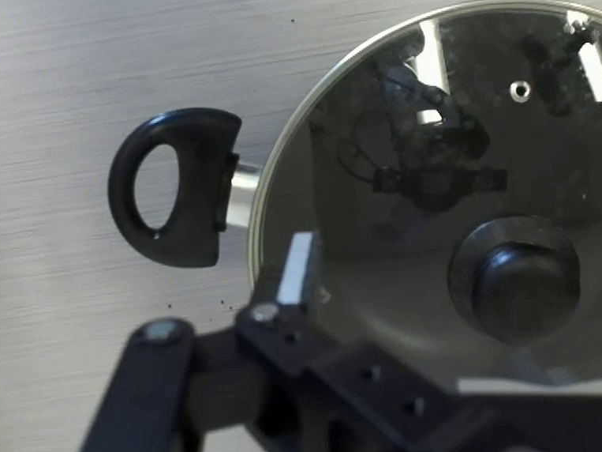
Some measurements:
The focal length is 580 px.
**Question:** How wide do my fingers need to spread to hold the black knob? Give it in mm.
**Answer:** 60 millimeters

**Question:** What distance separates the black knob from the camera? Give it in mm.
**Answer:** 255 millimeters

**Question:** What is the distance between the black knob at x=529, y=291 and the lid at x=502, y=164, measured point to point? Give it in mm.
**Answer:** 63 millimeters

